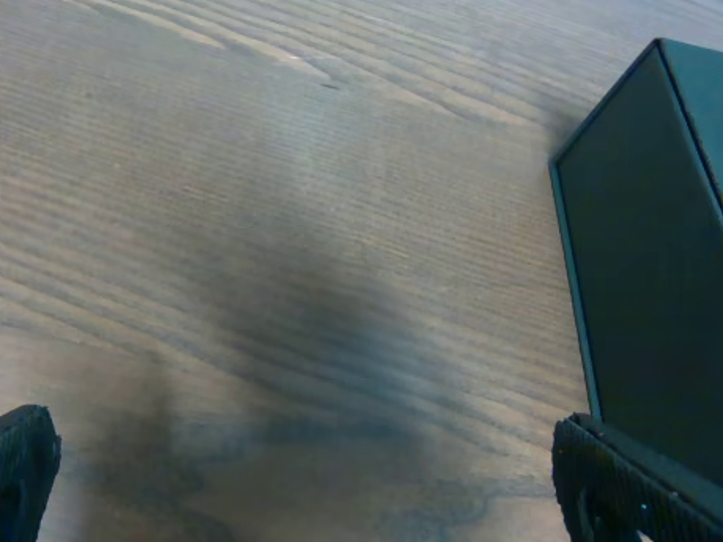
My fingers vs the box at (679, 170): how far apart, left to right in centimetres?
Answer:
13.6 centimeters right
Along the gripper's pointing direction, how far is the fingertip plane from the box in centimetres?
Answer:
approx. 11.1 centimeters
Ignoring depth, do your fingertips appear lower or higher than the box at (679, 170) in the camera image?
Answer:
lower
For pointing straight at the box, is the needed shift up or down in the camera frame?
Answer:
up
